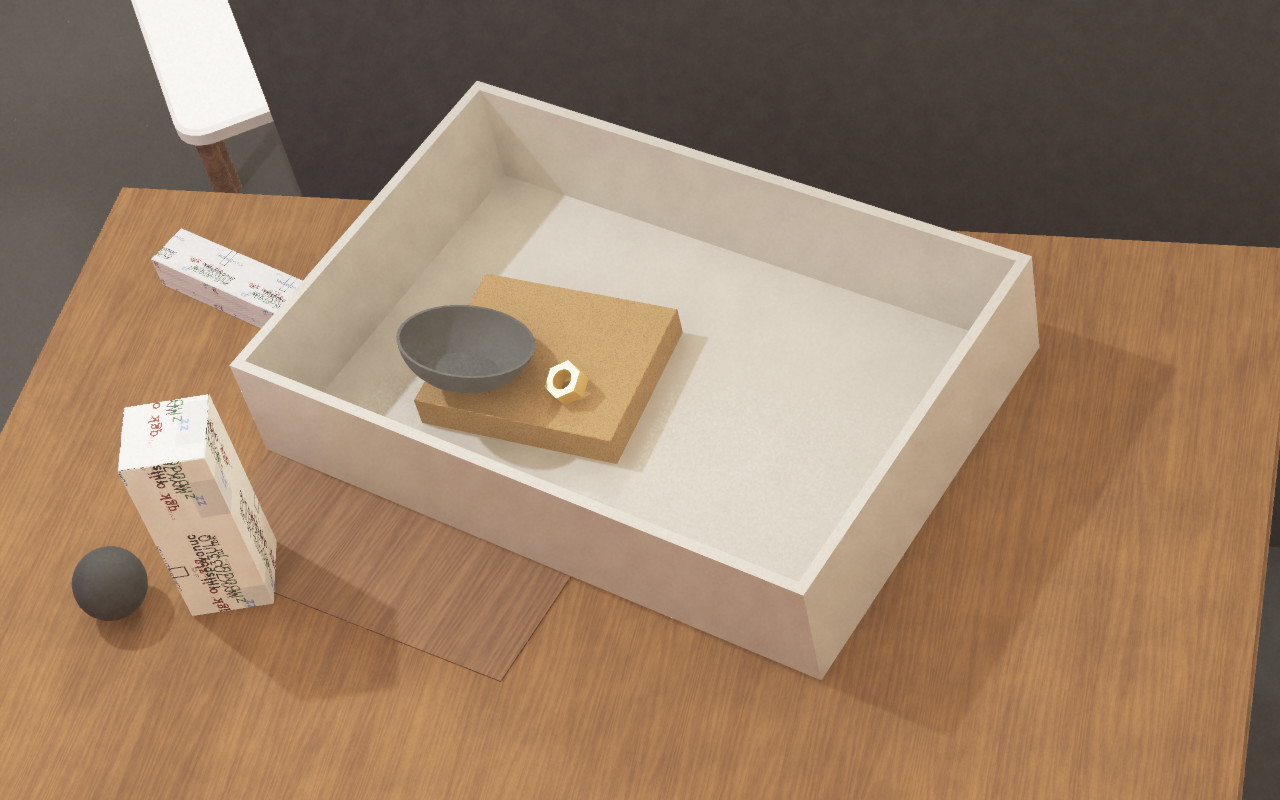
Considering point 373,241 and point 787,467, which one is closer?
point 787,467

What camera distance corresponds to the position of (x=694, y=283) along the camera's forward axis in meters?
2.457

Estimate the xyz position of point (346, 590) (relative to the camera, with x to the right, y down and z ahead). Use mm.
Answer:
(-260, 169, 2292)

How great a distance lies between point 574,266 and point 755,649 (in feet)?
1.640

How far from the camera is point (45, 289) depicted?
3.939 metres

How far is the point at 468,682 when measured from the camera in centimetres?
220.7

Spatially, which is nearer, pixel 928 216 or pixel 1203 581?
pixel 1203 581

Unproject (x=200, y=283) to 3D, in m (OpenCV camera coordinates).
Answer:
(-0.431, -0.114, 2.533)

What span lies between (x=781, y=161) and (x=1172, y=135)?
1.446 feet

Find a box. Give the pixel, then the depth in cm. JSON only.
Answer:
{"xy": [198, 504], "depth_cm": 218.6}

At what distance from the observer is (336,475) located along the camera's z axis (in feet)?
7.795

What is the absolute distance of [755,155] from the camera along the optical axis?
291.9 centimetres

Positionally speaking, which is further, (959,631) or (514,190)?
(514,190)

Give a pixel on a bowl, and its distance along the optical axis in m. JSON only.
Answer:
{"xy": [465, 347], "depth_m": 2.399}

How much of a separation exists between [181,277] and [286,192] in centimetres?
145.4

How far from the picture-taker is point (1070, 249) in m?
2.409

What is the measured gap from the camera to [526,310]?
2425mm

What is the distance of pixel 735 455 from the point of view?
2.312 meters

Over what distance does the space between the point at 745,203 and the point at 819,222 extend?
8.1cm
